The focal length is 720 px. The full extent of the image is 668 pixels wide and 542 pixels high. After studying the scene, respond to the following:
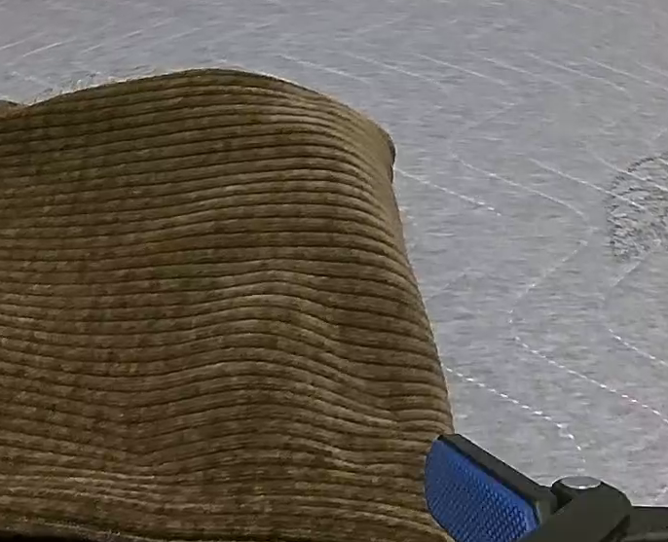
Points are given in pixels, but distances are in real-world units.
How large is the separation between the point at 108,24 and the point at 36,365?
1.445 ft

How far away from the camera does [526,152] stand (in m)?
0.479

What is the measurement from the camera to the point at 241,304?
0.273 m

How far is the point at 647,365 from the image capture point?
0.344 m

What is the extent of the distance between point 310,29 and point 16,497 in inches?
19.32

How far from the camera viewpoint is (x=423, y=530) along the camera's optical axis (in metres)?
0.218

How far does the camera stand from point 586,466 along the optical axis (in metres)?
0.299

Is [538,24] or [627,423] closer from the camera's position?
[627,423]

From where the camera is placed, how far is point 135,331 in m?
0.268

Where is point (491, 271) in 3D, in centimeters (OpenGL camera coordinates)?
(8.5, -0.1, -38.8)

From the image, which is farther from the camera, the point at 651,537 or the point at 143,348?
the point at 143,348

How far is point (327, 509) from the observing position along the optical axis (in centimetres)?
21.3

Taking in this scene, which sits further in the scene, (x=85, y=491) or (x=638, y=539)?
(x=85, y=491)

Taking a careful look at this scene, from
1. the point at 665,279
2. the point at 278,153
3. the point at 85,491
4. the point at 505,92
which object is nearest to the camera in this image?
the point at 85,491

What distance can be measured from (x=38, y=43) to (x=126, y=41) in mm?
79

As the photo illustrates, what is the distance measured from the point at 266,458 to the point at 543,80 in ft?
1.449

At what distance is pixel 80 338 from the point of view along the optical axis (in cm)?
26.5

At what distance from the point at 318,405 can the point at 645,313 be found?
0.707 feet

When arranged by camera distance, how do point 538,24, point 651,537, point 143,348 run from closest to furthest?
point 651,537
point 143,348
point 538,24

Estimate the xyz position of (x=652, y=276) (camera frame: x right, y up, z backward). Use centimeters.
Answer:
(18.6, -0.3, -39.4)

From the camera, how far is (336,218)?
300mm

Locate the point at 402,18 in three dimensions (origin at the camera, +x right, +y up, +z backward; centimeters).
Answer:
(6.8, 22.7, -63.2)

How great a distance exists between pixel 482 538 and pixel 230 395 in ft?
0.481
